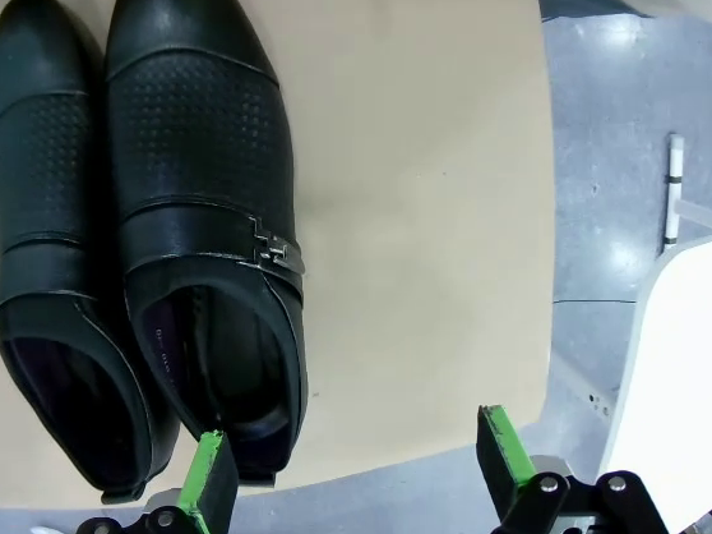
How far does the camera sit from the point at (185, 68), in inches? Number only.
7.3
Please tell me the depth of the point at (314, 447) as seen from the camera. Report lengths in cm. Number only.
32.3
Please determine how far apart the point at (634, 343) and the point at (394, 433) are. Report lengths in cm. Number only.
23.5
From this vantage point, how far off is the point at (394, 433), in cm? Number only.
33.3
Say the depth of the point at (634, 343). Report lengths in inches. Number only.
14.5
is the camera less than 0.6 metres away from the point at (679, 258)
yes
